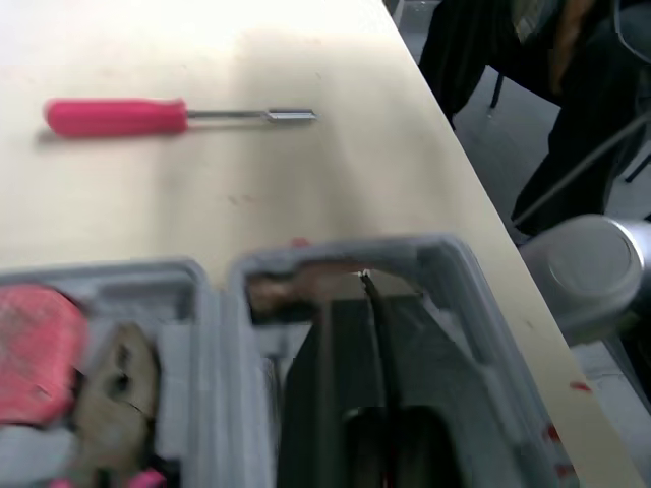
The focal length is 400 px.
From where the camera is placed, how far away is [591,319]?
288mm

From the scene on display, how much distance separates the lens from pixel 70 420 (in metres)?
0.143

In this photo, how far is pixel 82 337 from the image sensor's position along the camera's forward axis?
160 mm

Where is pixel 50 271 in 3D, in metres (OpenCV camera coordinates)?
(-0.126, 0.011, 0.177)

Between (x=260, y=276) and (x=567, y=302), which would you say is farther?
(x=567, y=302)

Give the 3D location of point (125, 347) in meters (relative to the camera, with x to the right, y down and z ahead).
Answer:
(-0.081, 0.039, 0.156)

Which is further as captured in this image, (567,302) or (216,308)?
(567,302)

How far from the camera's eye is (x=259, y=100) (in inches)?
11.30

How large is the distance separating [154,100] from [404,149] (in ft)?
0.586

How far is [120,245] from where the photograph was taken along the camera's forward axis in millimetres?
201

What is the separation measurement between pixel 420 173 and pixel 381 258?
0.281 ft

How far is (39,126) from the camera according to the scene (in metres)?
0.255

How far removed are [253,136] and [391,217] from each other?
0.108 meters

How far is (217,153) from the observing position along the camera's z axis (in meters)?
0.251

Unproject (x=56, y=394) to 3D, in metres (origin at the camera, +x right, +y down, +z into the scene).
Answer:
(-0.100, 0.054, 0.144)

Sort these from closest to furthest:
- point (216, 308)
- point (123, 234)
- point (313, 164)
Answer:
point (216, 308)
point (123, 234)
point (313, 164)

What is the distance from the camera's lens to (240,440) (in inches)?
5.43

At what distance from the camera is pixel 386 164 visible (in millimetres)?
255

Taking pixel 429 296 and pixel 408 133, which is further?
pixel 408 133

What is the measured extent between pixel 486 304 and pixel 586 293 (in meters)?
0.161

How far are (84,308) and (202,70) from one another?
211mm

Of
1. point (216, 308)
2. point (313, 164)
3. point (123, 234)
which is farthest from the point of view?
point (313, 164)
